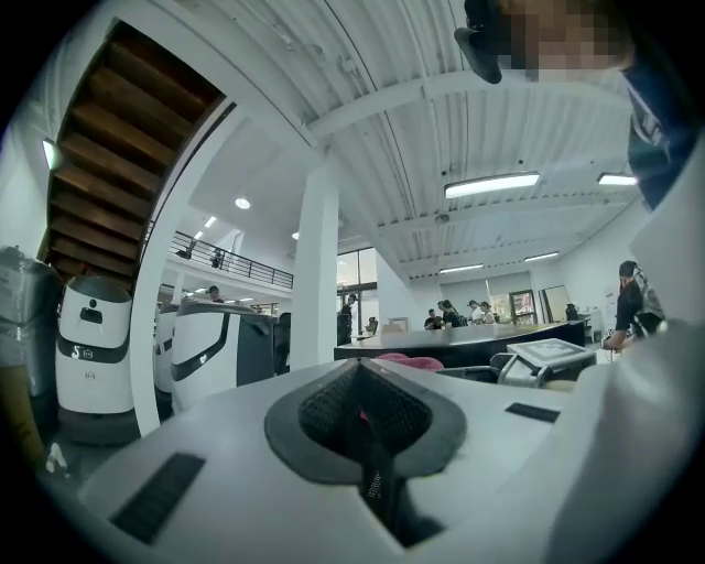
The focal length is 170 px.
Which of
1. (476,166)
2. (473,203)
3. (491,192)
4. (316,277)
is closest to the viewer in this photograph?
(316,277)

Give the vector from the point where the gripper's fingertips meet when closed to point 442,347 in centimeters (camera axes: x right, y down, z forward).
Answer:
(10.0, 3.5, 7.8)

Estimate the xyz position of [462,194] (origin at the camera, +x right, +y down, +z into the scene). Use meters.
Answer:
(1.185, -0.938, 1.578)

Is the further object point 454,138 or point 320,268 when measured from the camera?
point 454,138

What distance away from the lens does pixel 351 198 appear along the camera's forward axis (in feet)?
6.10

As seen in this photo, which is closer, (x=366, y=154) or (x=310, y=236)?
(x=310, y=236)

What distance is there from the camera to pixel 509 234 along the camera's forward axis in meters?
2.89

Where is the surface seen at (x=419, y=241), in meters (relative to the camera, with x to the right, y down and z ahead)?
(1.336, -0.769, 3.400)

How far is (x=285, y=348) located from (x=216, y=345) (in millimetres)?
1201

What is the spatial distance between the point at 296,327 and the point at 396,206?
2.17 meters

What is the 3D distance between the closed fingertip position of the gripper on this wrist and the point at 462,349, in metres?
0.14

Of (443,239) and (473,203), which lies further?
(443,239)

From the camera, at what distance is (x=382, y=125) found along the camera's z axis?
120.5cm

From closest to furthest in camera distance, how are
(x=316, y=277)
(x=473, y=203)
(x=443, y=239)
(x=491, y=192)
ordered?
1. (x=316, y=277)
2. (x=491, y=192)
3. (x=473, y=203)
4. (x=443, y=239)

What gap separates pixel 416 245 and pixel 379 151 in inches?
94.61

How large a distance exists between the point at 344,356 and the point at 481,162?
2.42m

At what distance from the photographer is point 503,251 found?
3515 mm

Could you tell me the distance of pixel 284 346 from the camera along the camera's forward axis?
1.88 m

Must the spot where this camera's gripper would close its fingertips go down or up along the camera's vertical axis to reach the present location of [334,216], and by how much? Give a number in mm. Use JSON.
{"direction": "up", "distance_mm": 570}

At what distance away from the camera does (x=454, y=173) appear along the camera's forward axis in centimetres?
167.9

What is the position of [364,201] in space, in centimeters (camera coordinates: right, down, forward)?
(10.3, -107.1, 220.2)

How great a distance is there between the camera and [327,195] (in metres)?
1.29

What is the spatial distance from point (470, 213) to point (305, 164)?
2459 mm

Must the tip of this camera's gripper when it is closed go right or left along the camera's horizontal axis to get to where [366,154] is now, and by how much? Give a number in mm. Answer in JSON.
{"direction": "right", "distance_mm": 94}

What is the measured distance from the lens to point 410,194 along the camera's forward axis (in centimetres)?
210.8

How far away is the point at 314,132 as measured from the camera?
111.0cm

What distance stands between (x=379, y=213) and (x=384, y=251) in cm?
95.2
